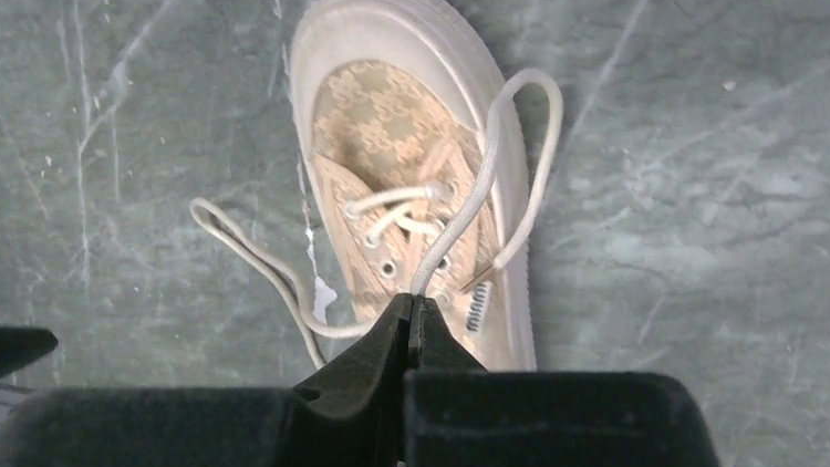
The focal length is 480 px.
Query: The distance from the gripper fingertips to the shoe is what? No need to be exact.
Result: Distance is 9 cm.
